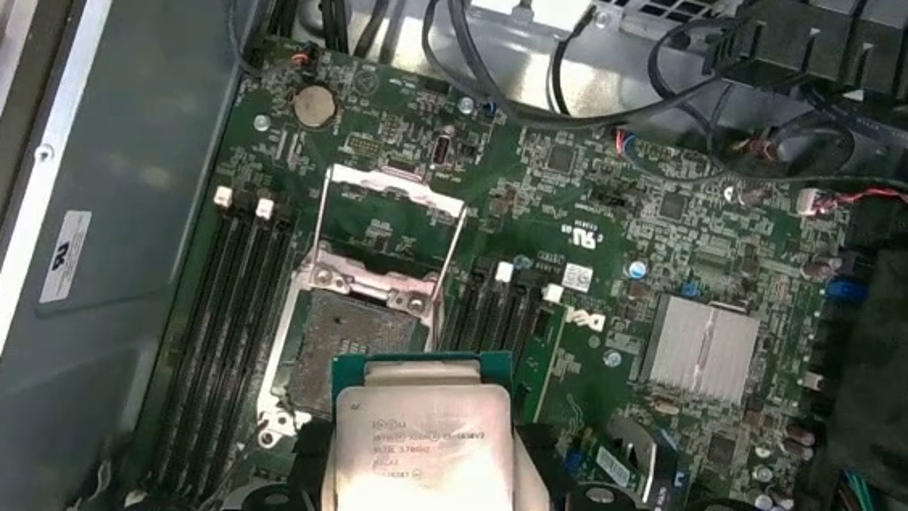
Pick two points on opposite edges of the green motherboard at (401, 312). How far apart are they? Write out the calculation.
Physical size ≈ 30.2 cm
Edge pixels: (188, 256), (795, 418)
Size in pixels = √((795 − 188)² + (418 − 256)²) = 628 px
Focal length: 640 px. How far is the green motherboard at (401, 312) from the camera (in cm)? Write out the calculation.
Distance = focal length × physical size ÷ size in pixels = 640 × 30.2 ÷ 628 = 30.8 cm
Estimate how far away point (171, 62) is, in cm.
23.4
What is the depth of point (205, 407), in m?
0.308
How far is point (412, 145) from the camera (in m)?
0.314
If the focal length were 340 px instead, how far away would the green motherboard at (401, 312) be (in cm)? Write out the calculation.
Distance = focal length × physical size ÷ size in pixels = 340 × 30.2 ÷ 628 = 16.4 cm
